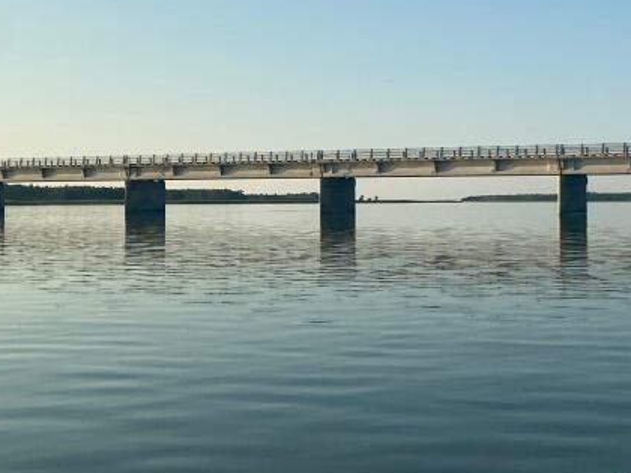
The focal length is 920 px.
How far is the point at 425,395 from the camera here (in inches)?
517

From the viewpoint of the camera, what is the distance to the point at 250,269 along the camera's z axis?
1568 inches

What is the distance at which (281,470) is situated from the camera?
9.33m

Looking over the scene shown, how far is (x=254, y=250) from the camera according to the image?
181 ft

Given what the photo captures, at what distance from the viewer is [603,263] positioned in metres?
41.8

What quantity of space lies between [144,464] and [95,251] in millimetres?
44043

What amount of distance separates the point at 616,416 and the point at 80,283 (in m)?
24.5

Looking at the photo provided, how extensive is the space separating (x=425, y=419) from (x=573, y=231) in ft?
216

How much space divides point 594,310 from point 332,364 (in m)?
10.5

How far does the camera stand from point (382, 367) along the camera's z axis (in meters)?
15.7

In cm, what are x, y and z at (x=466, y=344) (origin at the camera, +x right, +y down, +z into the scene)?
(298, 213, 1825)

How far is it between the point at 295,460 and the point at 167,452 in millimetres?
1425

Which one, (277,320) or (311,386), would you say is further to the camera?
(277,320)

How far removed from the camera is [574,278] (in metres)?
33.8

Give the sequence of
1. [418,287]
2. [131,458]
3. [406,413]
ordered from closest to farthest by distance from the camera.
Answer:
[131,458]
[406,413]
[418,287]

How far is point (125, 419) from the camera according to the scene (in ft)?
38.7

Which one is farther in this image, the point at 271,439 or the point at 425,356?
the point at 425,356

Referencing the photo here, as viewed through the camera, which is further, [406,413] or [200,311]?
[200,311]

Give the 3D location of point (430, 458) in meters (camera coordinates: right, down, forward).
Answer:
(1.20, 2.31, 9.66)

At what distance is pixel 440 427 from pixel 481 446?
3.36ft

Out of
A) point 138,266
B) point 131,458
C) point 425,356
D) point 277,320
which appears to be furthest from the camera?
point 138,266

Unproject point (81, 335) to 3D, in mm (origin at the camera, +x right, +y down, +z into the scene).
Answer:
(-5006, 2123, 19959)

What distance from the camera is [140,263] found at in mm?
43059
